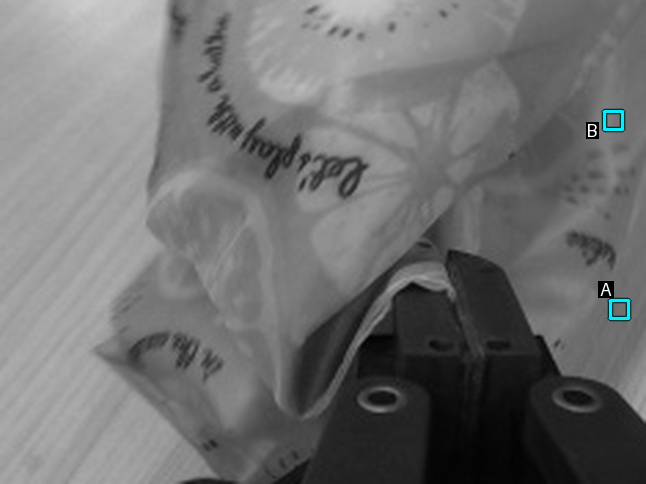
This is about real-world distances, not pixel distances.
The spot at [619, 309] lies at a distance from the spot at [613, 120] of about 5.5 cm.
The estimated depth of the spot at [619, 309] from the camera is 15.5 cm.
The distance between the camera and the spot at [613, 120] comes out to 13.0 cm.
